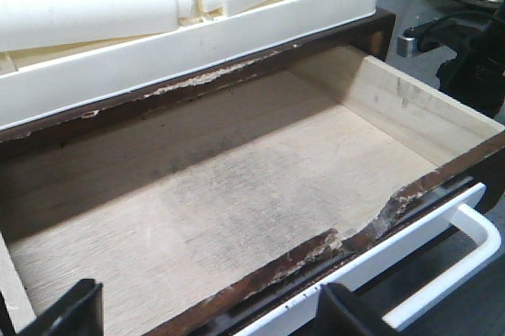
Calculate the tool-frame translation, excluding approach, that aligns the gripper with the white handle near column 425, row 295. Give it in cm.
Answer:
Move 10.5 centimetres right and 5.5 centimetres down.
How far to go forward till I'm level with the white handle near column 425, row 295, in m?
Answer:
It's 0.089 metres.
